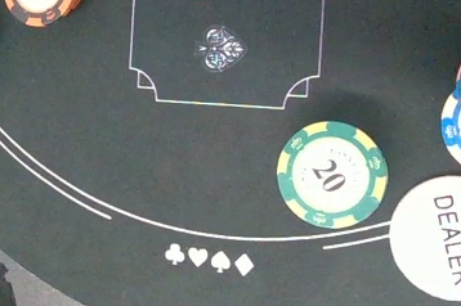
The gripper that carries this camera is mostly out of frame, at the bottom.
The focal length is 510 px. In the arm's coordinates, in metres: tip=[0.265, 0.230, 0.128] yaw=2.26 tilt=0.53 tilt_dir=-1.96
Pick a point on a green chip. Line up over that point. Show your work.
Green chip: pixel (332, 176)
Going straight down, the gripper lands at: (309, 209)
Error right in the picture ≈ 0.009 m
Error up in the picture ≈ 0.013 m
Picture right, in the arm's axes = (cos(yaw), sin(yaw)) = (cos(2.26), sin(2.26)) = (-0.636, 0.772)
Picture up, in the arm's axes = (-sin(yaw), cos(yaw)) = (-0.772, -0.636)
Move = error right × picture right + error up × picture up = 0.009 × (-0.636, 0.772) + 0.013 × (-0.772, -0.636) = (-0.016, -0.001) m
New position = tip + move = (0.265, 0.230) + (-0.016, -0.001) = (0.249, 0.229) m
Distance to move = √((-0.016)² + (-0.001)²) = 0.016 m
Lined up already (within 0.02 m)? 0.016 < 0.02, so yes
